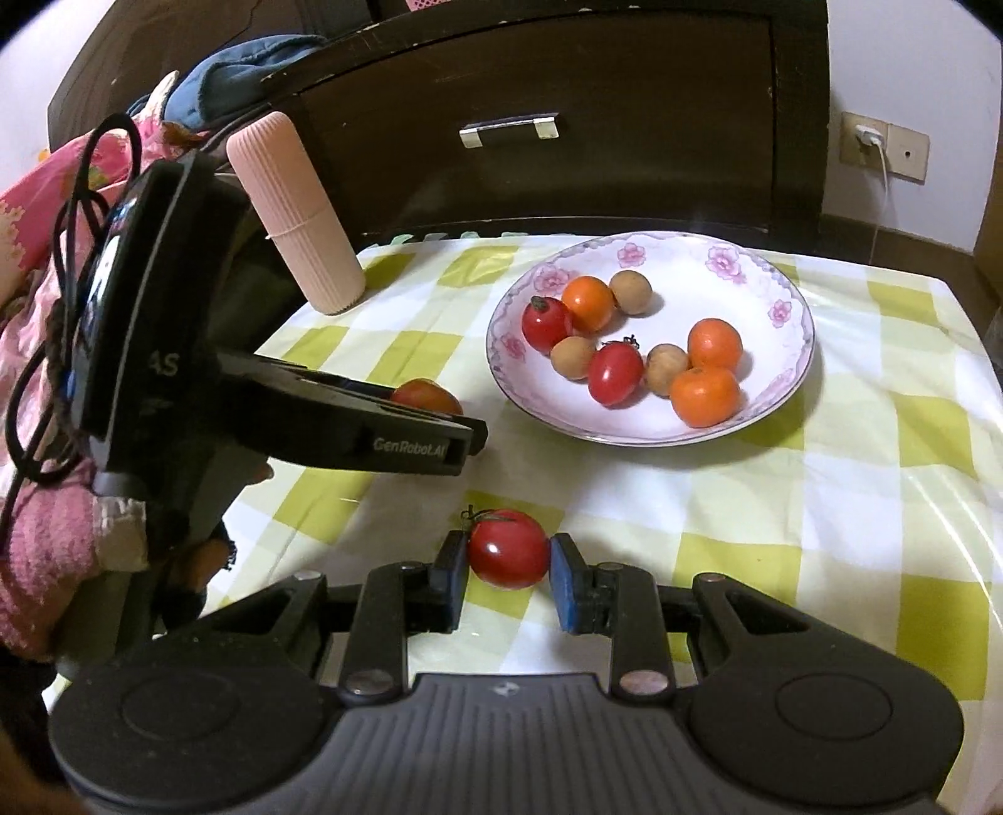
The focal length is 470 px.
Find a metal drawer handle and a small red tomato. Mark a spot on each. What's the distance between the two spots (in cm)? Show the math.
Metal drawer handle: pixel (508, 129), depth ~ 34.3 cm
Small red tomato: pixel (509, 552), depth ~ 13.6 cm
Gap across the image ~ 29.9 cm
Depth gap = 34.3 - 13.6 = 20.7 cm
Distance = sqrt(gap across the image**2 + depth gap**2) = sqrt(29.9**2 + 20.7**2) = 36.4 cm
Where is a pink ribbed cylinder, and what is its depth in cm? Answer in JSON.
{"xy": [295, 220], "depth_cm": 31.7}
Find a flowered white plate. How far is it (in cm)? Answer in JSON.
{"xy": [784, 295], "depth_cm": 22.7}
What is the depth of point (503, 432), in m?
0.260
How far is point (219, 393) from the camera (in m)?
0.109
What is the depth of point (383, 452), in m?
0.146
